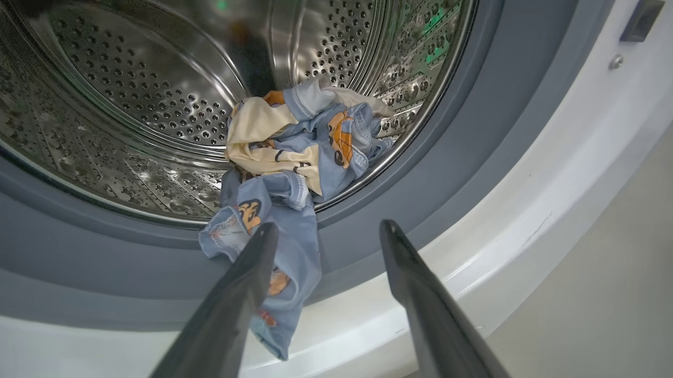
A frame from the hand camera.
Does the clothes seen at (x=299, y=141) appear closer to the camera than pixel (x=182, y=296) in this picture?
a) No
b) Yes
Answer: a)
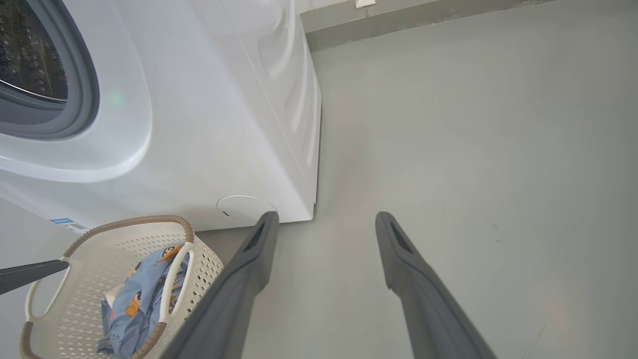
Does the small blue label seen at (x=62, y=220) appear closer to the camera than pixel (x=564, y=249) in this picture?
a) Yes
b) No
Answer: b)
